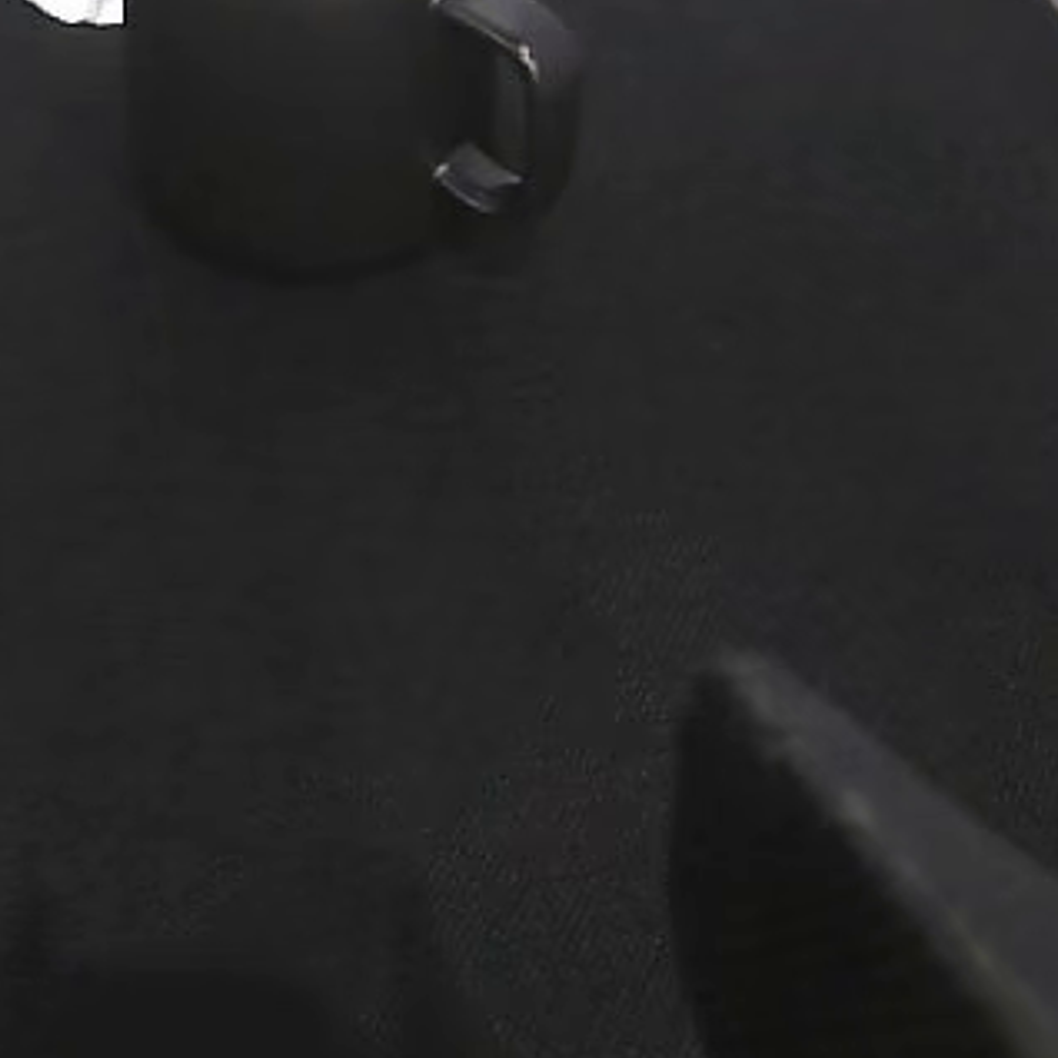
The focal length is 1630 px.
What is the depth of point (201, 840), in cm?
28.1
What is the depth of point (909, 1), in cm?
40.2
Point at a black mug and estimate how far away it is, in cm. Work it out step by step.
Pixel: (317, 11)
Opposite edges: (124, 18), (543, 3)
Size in the image = sqrt((543 - 124)**2 + (18 - 3)**2) = 419 px
True size ~ 8.5 cm
Distance = focal length * true size / size in the image = 1630 * 8.5 / 419 = 33.1 cm
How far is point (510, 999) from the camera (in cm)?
26.3
